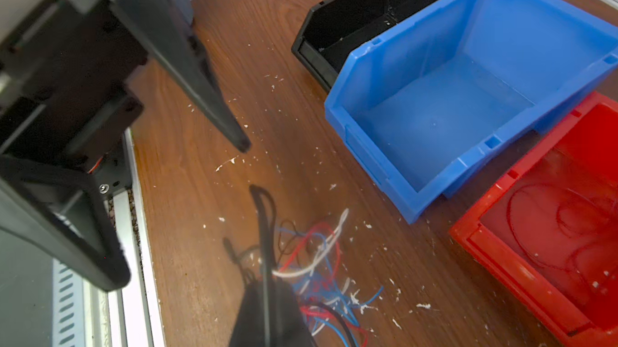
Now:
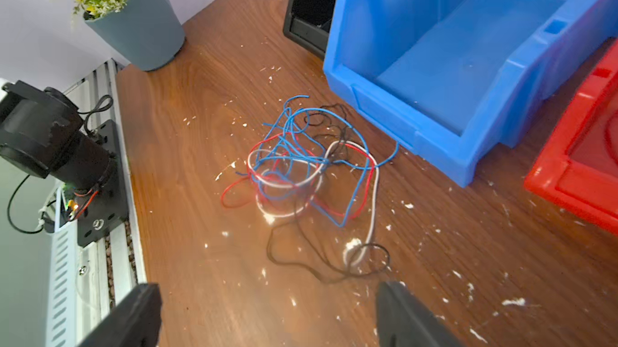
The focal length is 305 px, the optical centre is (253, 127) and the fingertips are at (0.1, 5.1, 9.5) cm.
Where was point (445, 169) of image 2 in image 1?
[400, 208]
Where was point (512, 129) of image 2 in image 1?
[452, 190]
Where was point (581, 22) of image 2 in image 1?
[511, 139]
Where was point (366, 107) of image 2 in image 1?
[352, 145]
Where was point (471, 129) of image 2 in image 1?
[425, 190]
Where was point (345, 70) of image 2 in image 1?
[342, 111]
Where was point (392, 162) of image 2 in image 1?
[362, 189]
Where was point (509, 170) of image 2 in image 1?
[443, 213]
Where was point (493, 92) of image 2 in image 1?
[445, 173]
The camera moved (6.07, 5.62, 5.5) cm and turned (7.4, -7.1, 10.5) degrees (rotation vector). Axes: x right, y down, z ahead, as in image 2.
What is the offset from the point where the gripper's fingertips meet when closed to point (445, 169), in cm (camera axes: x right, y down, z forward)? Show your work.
In image 1: (400, 208)
Lens distortion: small, but non-square pixels can throw off triangulation
Depth ≈ 23.4 cm
Right of the camera ≈ 14.6 cm
Down from the camera ≈ 3.0 cm
Offset = (right, down, depth) − fingertips = (14.6, 3.0, 23.4) − (0.1, 5.1, 9.5) = (14.5, -2.1, 13.9) cm
If I closed now, would that point be between the fingertips? no
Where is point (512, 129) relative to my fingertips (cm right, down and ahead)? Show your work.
In image 1: (452, 190)
Lens distortion: small, but non-square pixels can throw off triangulation
Depth ≈ 23.5 cm
Right of the camera = (x − centre x) × depth / focal length = (512 − 253) × 23.5 / 305 = 20.0 cm
Down from the camera = (y − centre y) × depth / focal length = (129 − 127) × 23.5 / 305 = 0.2 cm
Offset = (right, down, depth) − fingertips = (20.0, 0.2, 23.5) − (0.1, 5.1, 9.5) = (19.9, -4.9, 14.0) cm
If I closed now, would that point be between the fingertips? no
